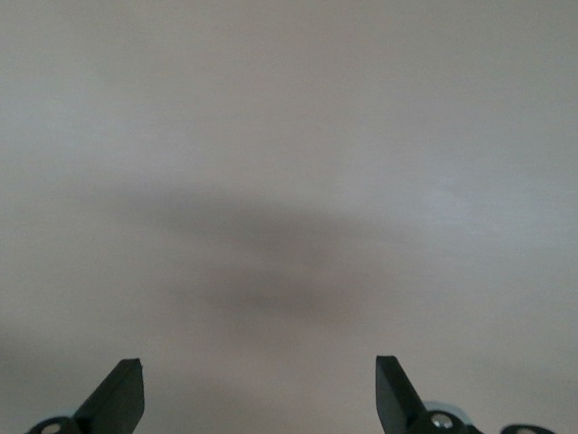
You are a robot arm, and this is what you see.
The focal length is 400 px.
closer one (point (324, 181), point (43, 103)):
point (324, 181)
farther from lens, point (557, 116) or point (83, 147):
point (83, 147)
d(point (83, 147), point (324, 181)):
25 cm
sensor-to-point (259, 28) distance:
36 cm
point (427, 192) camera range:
33 cm
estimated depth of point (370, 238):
34 cm
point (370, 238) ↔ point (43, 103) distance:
36 cm
